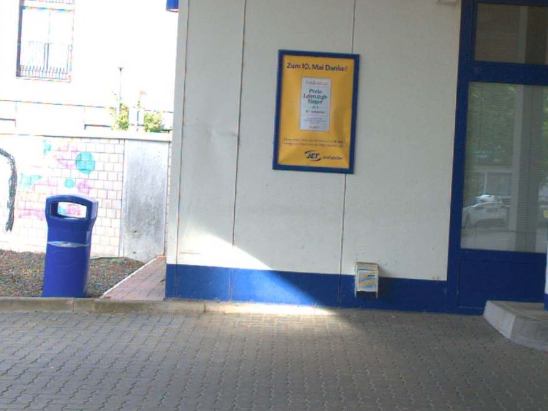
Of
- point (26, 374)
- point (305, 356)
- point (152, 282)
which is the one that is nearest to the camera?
point (26, 374)

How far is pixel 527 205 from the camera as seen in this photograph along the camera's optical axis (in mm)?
9359

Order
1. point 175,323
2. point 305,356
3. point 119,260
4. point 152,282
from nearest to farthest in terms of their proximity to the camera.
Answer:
point 305,356 → point 175,323 → point 152,282 → point 119,260

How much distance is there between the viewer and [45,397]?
6.31 meters

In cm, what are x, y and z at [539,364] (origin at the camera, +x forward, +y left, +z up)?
(741, -194, -111)

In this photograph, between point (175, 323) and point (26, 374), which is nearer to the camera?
point (26, 374)

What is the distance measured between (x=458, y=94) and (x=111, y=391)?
445 cm

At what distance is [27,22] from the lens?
41.5 metres

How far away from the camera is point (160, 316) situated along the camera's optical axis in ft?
29.5

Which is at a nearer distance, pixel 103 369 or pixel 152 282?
pixel 103 369

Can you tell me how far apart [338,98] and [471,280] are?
2.02m

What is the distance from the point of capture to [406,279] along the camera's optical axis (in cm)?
929

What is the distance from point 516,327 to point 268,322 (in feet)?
6.84

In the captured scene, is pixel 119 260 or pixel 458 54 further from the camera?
pixel 119 260

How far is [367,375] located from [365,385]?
0.72 ft

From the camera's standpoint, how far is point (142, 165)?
1408 cm

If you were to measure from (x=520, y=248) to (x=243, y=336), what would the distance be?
2.85 m

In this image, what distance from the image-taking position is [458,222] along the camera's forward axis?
9.28 meters

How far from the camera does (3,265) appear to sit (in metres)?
12.9

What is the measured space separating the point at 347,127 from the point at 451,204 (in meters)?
1.17

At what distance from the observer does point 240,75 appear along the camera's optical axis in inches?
363

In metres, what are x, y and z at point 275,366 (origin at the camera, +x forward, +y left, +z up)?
(7.21, -0.01, -1.09)

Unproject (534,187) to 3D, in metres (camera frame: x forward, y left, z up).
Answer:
(9.37, -2.42, 0.16)
